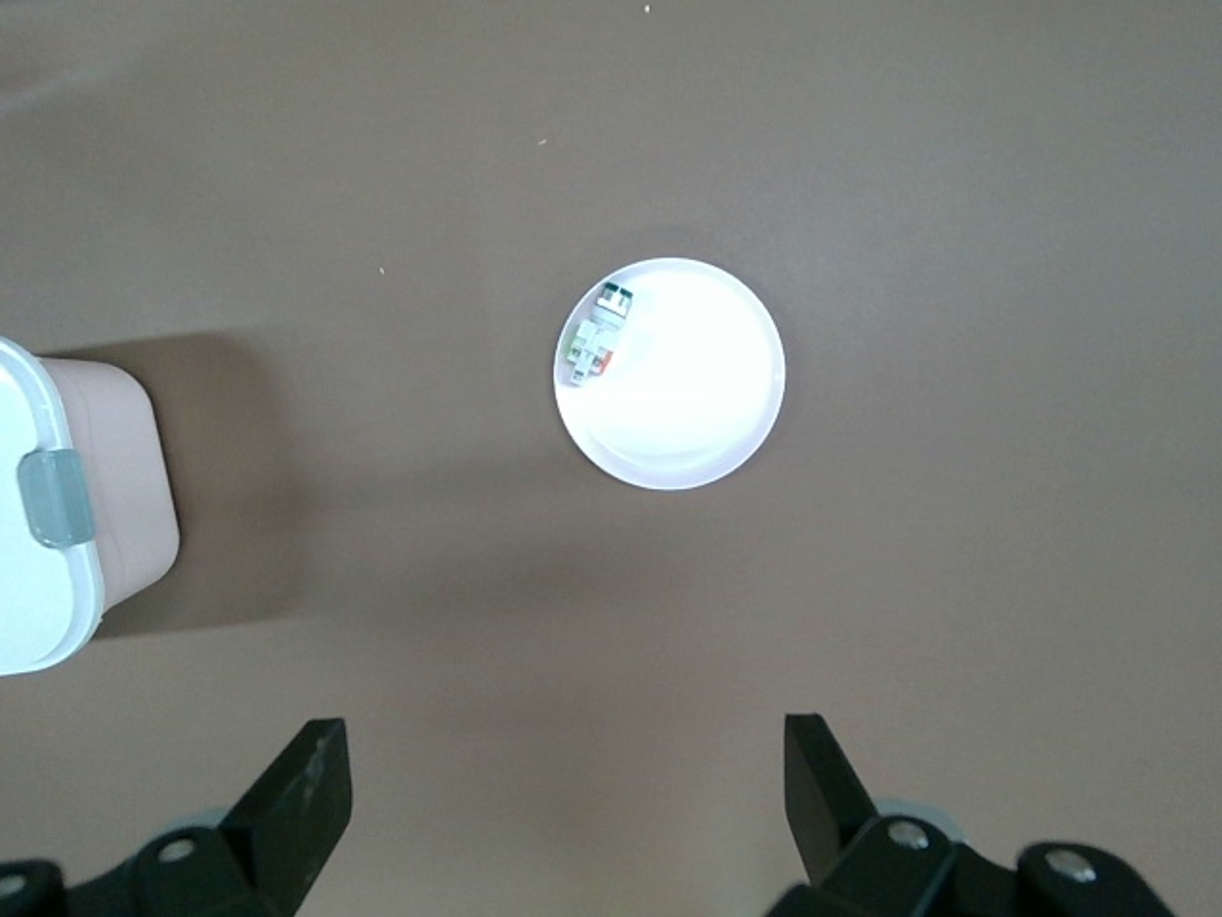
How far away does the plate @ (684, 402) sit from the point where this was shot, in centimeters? 60.5 centimeters
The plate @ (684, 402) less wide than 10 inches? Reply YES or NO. YES
